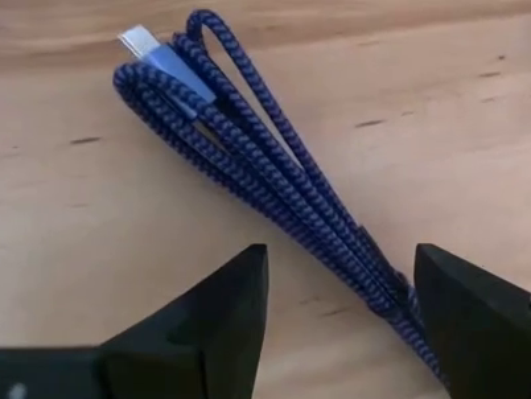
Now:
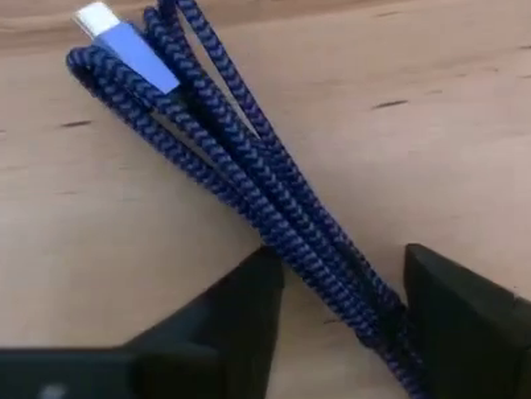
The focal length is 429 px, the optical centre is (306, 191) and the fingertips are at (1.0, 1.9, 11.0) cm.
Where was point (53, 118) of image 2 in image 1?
[65, 134]
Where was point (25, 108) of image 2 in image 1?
[38, 126]
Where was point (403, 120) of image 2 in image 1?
[381, 138]
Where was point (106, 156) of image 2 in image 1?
[117, 170]
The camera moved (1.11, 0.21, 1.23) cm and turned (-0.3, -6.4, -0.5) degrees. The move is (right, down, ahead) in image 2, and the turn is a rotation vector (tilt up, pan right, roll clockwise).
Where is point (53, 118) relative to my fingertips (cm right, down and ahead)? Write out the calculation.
In image 1: (65, 134)
Lens distortion: small
Corrected for the turn = (65, 134) rotated by (0.3, 6.4, 0.5) degrees = (125, 133)
Shift in x = 125 − 53 = 72 px
Pixels from centre = 125 − 306 = -181 px
Depth = (focal length × move right − pixels from centre × move ahead) / shift = (429 × 1.11 − (-181) × 1.23) / 72 = (476.19 − (-222.63)) / 72 = 698.82 / 72 = 9.7 cm
Right of the camera = (x − centre x) × depth / focal length = (53 − 306) × 9.7 / 429 = -5.7 cm
Down from the camera = (y − centre y) × depth / focal length = (118 − 191) × 9.7 / 429 = -1.7 cm
From the fingertips = (right, down, depth) − fingertips = (-5.7, -1.7, 9.7) − (1.0, 1.9, 11.0) = (-6.7, -3.6, -1.3) cm
Between the fingers? no
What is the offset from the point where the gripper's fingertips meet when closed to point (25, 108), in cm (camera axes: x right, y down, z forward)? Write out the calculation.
In image 1: (38, 126)
Lens distortion: small
Corrected for the turn = (38, 126) rotated by (0.3, 6.4, 0.5) degrees = (101, 126)
Shift in x = 101 − 25 = 76 px
Pixels from centre = 101 − 306 = -205 px
Depth = (focal length × move right − pixels from centre × move ahead) / shift = (429 × 1.11 − (-205) × 1.23) / 76 = (476.19 − (-252.15)) / 76 = 728.34 / 76 = 9.6 cm
Right of the camera = (x − centre x) × depth / focal length = (25 − 306) × 9.6 / 429 = -6.3 cm
Down from the camera = (y − centre y) × depth / focal length = (108 − 191) × 9.6 / 429 = -1.9 cm
From the fingertips = (right, down, depth) − fingertips = (-6.3, -1.9, 9.6) − (1.0, 1.9, 11.0) = (-7.3, -3.8, -1.4) cm
Between the fingers? no
